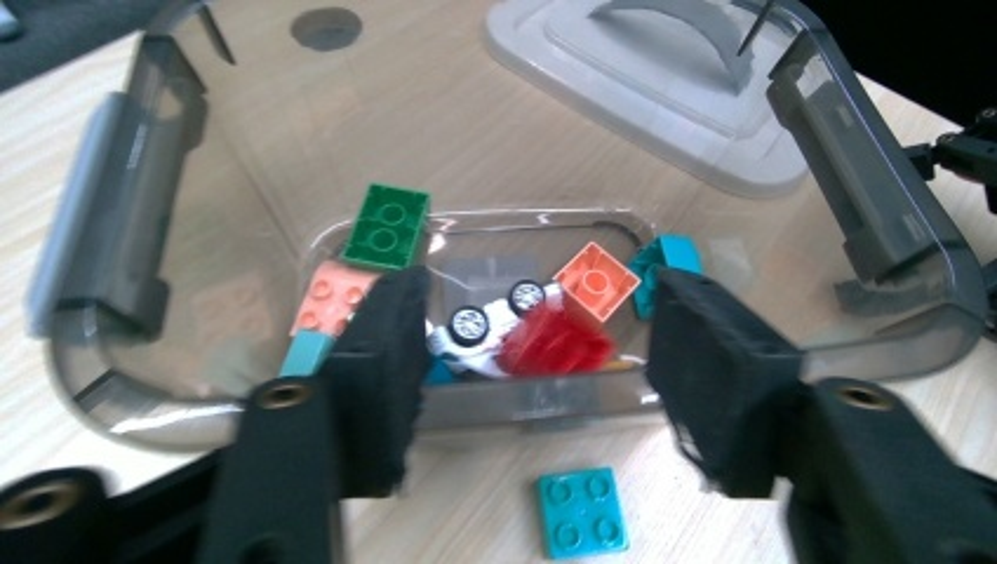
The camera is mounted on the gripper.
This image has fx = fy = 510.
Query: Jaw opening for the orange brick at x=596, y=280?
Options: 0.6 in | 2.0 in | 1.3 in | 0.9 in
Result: 1.3 in
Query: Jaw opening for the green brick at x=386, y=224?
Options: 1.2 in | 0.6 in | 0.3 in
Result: 1.2 in
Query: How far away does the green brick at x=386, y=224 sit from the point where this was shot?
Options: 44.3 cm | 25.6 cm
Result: 25.6 cm
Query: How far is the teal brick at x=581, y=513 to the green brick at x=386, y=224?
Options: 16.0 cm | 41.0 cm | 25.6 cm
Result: 16.0 cm
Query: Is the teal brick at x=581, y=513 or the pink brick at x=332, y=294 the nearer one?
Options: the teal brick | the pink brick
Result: the teal brick
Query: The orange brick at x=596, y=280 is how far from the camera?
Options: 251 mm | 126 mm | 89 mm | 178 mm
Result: 251 mm
